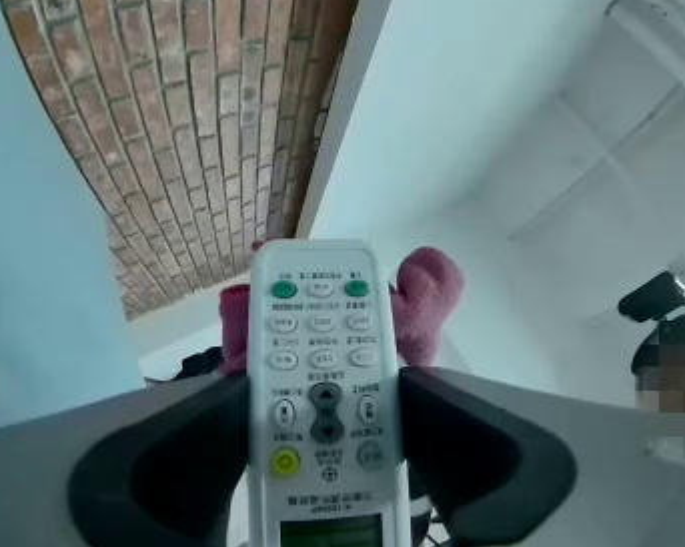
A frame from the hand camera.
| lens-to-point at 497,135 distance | 1.5 m. |
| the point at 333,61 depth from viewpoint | 0.7 m. |
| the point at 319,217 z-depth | 1.1 m. |
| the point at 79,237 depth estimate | 0.5 m. |
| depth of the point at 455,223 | 2.3 m. |
